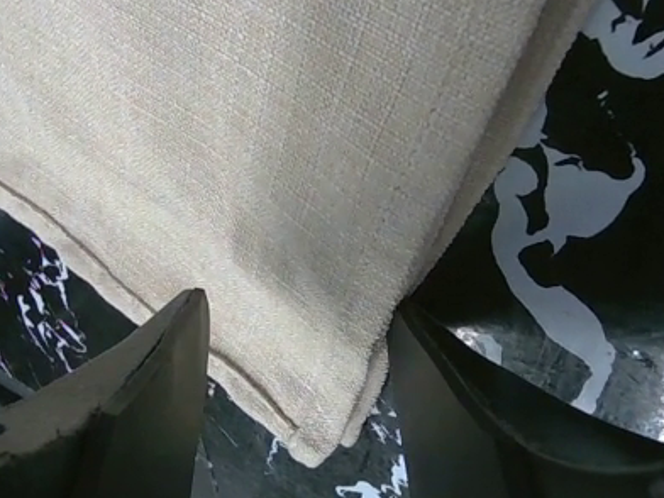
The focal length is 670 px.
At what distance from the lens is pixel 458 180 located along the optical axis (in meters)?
0.116

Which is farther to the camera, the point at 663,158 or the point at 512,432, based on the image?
the point at 663,158

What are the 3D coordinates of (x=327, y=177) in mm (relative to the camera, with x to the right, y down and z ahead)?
(-1, -14, 132)

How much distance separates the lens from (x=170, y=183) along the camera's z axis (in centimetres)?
16.5

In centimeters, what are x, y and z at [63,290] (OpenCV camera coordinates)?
(-10.5, 1.6, 25.5)

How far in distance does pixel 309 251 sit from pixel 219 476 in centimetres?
15.7

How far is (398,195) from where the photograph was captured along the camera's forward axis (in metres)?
0.124

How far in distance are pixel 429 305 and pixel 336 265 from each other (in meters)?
0.022

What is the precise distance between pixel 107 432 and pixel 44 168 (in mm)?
144

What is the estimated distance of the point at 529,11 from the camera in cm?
9.4

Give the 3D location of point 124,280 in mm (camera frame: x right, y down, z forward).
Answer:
(-65, 10, 206)

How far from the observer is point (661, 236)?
108 mm

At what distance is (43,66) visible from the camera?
16.8cm

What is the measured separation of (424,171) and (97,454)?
0.072 meters

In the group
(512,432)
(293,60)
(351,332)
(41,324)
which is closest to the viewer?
(512,432)

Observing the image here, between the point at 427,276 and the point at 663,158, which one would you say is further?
the point at 427,276

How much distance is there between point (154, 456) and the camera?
0.097 meters

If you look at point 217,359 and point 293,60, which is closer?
point 293,60

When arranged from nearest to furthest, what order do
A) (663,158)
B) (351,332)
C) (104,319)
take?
(663,158) < (351,332) < (104,319)

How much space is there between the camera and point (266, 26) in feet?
0.397

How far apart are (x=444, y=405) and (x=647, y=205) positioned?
4.7cm

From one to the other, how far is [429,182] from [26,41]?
0.116 meters

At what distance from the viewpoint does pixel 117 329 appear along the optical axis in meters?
0.247
